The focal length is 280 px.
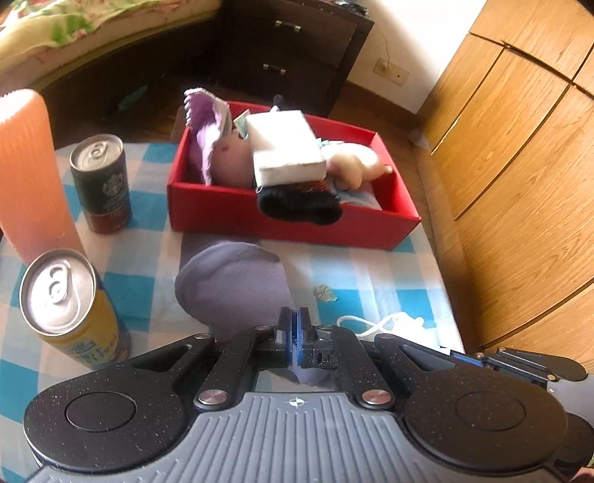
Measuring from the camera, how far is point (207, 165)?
0.216m

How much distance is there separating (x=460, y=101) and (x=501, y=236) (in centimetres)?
63.1

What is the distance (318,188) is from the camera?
0.781ft

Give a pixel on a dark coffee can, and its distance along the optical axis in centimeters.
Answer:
(100, 182), 18.4 centimeters

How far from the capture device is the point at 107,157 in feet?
0.604

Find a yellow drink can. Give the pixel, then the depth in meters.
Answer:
(67, 308), 0.101 meters

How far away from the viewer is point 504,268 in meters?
0.494

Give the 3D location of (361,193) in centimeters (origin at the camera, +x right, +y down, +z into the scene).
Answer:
(8.2, -7.2, 33.9)

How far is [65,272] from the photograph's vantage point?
0.109 meters

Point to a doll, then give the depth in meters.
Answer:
[356, 164], 0.307 meters

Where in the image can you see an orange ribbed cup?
[28, 167]

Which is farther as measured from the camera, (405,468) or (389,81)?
(389,81)

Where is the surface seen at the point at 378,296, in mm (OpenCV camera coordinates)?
(94, 53, 308)

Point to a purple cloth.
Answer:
(206, 130)

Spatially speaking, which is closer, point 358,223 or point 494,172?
point 358,223

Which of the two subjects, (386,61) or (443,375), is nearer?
(443,375)

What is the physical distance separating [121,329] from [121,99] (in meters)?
0.647

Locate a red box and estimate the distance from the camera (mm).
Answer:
[230,216], 259 mm

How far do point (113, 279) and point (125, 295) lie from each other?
0.068 feet

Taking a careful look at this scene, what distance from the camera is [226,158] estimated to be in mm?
232

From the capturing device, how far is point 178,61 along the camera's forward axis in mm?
671

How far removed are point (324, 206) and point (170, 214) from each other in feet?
0.476

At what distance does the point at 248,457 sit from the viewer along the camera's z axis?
0.131ft
